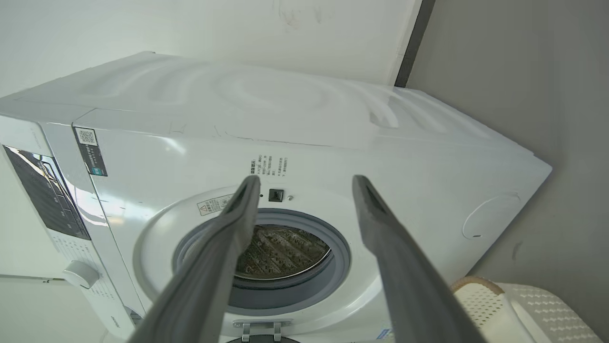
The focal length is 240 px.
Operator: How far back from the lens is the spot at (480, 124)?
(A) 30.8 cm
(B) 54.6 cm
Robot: (B) 54.6 cm
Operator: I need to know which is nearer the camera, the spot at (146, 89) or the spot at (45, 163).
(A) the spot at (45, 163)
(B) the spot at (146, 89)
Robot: (A) the spot at (45, 163)
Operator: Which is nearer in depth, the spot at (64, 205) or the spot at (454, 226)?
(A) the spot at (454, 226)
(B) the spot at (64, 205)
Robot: (B) the spot at (64, 205)
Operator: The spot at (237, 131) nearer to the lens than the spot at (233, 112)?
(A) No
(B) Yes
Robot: (B) Yes
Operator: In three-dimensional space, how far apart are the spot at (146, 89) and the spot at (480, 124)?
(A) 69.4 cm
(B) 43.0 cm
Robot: (A) 69.4 cm
